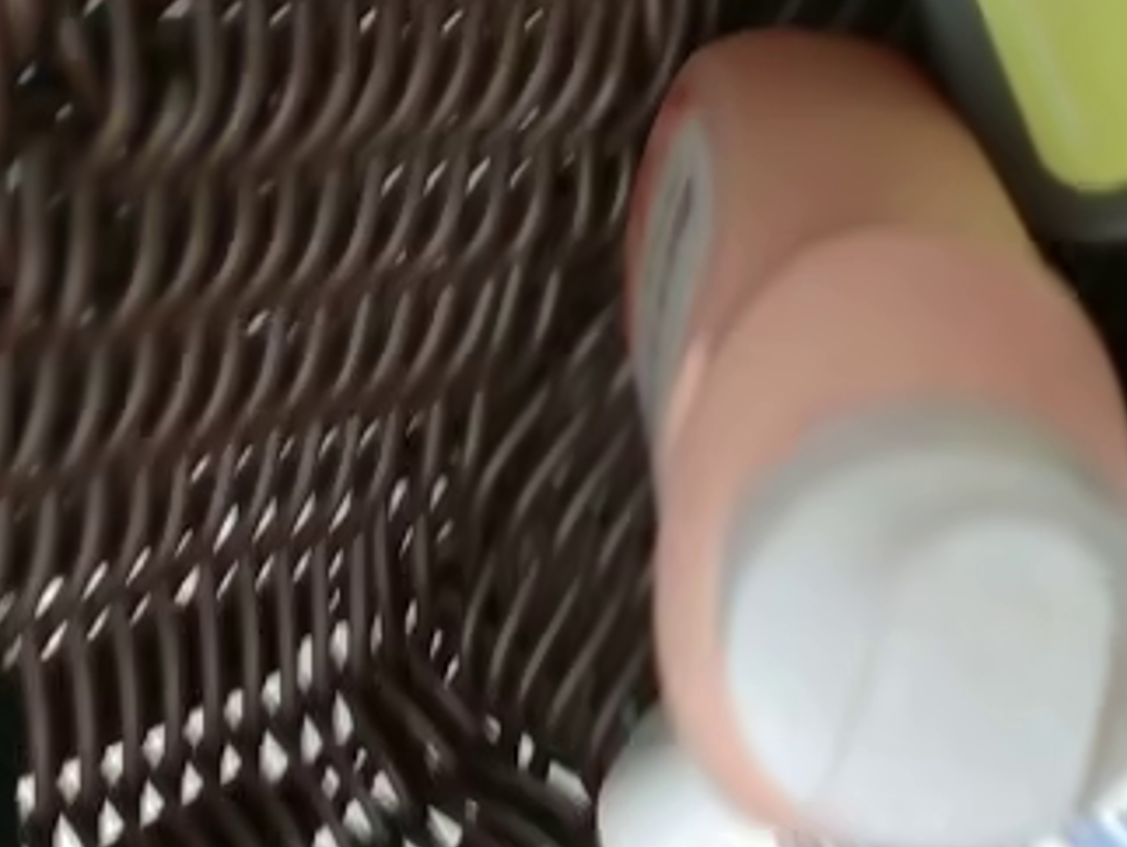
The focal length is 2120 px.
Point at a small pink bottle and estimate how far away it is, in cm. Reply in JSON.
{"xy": [918, 642], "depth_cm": 11.8}
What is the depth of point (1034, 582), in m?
0.116
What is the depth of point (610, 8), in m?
0.219
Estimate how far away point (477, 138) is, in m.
0.221
